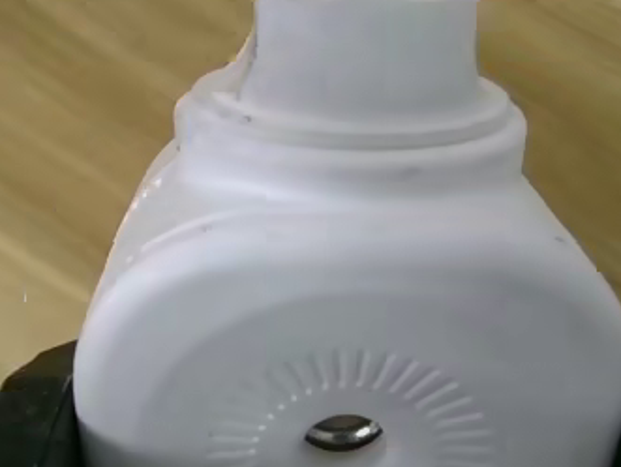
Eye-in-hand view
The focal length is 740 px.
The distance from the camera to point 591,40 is 7.7 inches.
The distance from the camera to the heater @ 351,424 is 3.0 inches.
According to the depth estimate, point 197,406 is 2.7 inches from the camera.
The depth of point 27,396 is 2.9 inches.
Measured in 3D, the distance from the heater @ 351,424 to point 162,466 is 0.8 inches.
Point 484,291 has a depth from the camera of 2.6 inches.
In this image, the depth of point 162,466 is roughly 2.8 inches.
